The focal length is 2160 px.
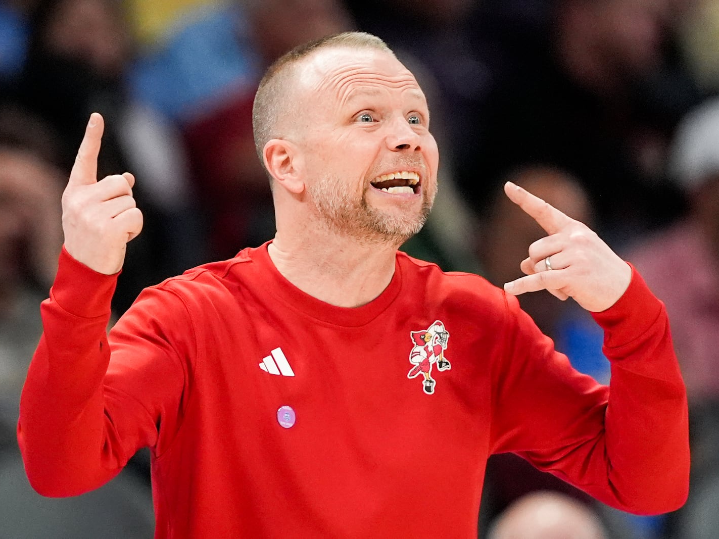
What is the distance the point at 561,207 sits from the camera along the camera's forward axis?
11.1 m

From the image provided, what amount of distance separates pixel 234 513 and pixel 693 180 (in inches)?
278

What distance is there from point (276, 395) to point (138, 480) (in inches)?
134

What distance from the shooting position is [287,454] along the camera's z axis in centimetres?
530

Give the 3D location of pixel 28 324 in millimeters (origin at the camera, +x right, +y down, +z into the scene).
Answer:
(-1424, 235, 9274)

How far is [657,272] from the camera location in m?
11.5

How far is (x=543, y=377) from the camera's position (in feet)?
19.1

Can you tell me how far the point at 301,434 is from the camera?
5.34 metres

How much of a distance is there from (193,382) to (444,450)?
0.70 meters

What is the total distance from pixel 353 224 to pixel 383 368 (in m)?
0.38

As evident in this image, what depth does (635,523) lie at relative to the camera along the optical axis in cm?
978

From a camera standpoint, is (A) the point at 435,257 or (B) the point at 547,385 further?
(A) the point at 435,257

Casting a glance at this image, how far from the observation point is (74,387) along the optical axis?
450cm

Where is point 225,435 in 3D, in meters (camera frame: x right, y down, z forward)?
(-0.33, 0.41, 5.31)

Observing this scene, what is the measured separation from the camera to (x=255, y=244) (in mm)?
9716

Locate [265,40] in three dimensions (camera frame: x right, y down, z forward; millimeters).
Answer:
(-510, -1235, 11630)

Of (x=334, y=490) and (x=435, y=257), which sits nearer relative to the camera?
(x=334, y=490)

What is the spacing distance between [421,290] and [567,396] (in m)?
0.53

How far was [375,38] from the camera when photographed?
20.1 ft

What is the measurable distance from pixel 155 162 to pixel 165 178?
0.13m
